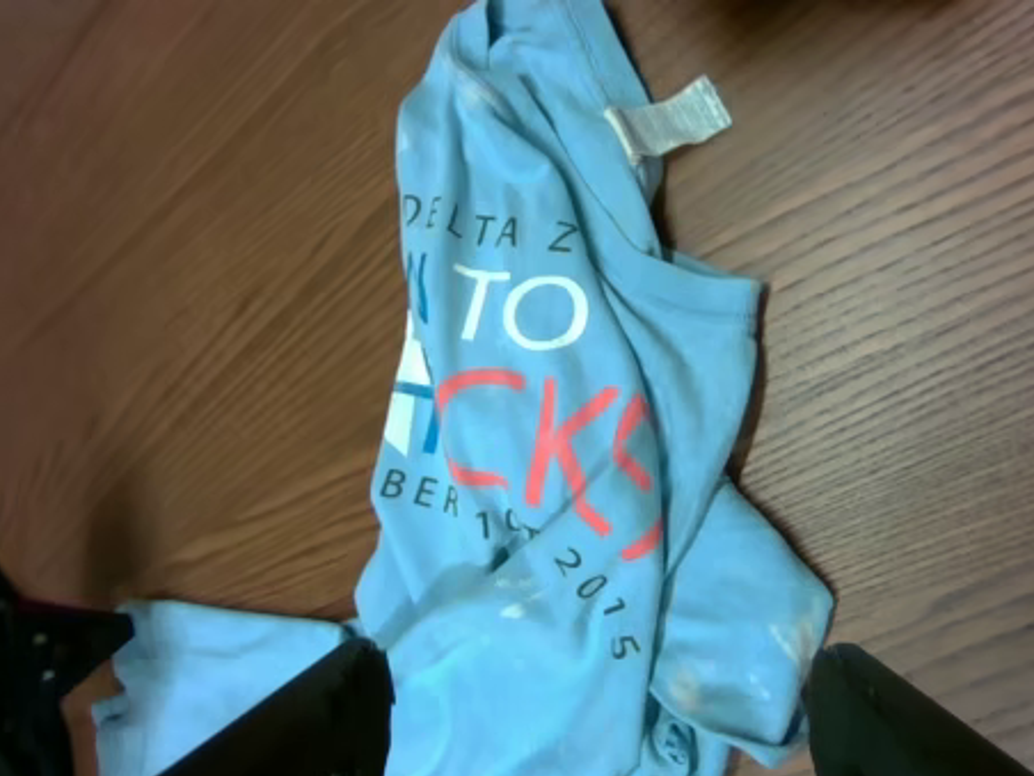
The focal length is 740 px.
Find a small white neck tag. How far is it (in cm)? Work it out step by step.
Pixel: (666, 124)
Opposite edges: (619, 137), (721, 102)
Apparent span = √((721 - 619)² + (137 - 102)²) = 108 px
Actual span ≈ 4.7 cm
Depth = focal length × actual span / apparent span = 740 × 4.7 / 108 = 32.2 cm
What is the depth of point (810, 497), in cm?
30.2
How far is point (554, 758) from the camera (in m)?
0.347
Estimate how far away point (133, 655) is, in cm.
49.4
